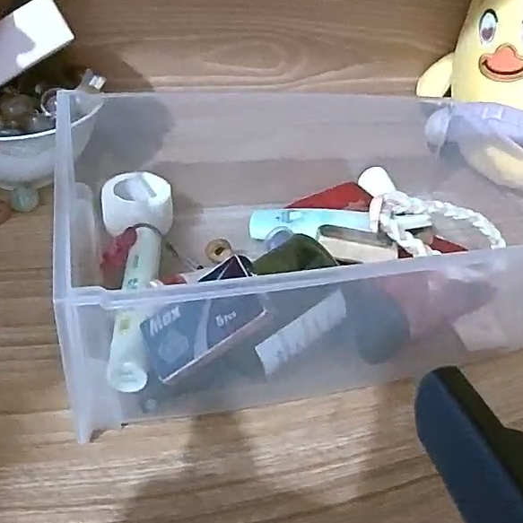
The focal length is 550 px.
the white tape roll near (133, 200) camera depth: 0.309 metres
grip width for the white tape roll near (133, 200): 0.038 metres
